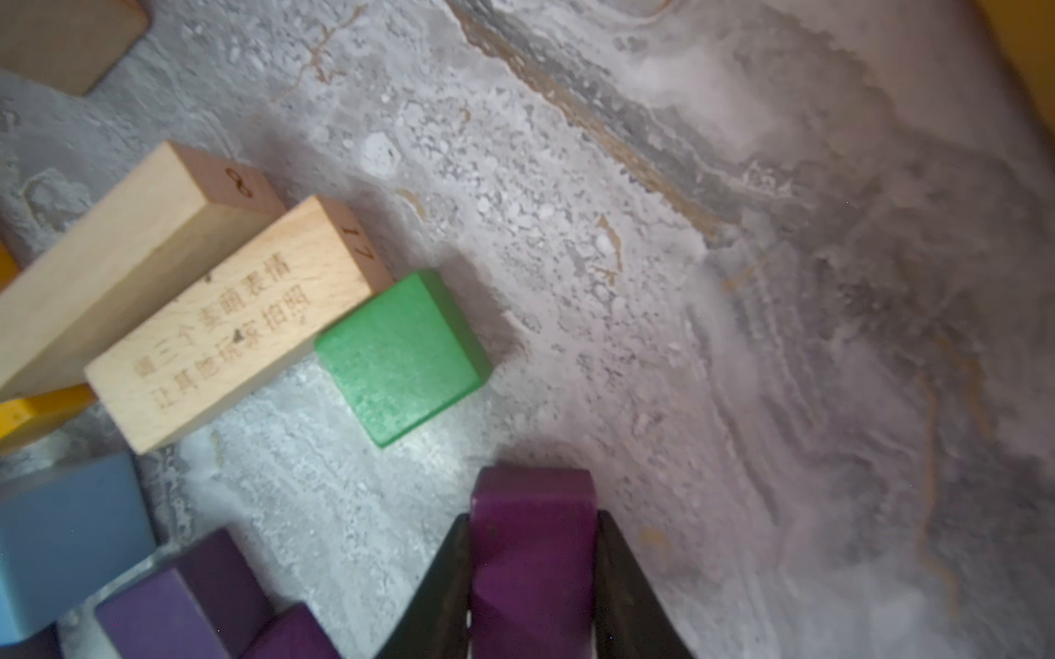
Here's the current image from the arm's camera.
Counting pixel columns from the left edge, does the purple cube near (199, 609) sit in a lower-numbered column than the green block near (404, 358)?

yes

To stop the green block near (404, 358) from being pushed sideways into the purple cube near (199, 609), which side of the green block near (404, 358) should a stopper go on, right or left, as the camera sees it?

left

